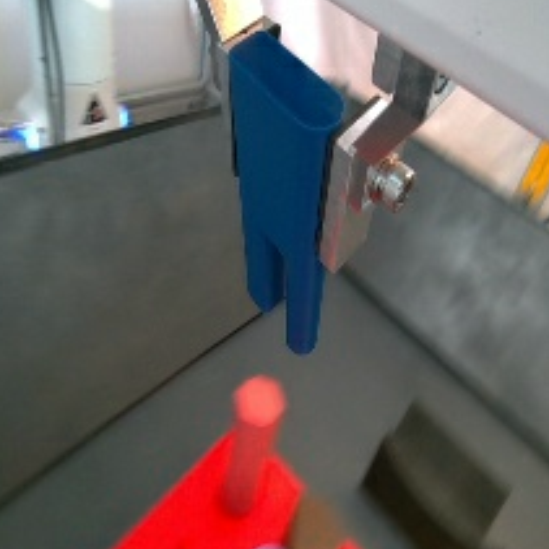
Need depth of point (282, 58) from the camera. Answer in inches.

Around 4.7 in.

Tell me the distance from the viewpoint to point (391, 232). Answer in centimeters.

Around 65.0 cm.

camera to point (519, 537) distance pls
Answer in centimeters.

Around 44.7 cm.

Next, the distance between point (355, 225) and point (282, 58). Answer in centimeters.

Around 4.3 cm.

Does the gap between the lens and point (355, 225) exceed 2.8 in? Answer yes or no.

Yes.

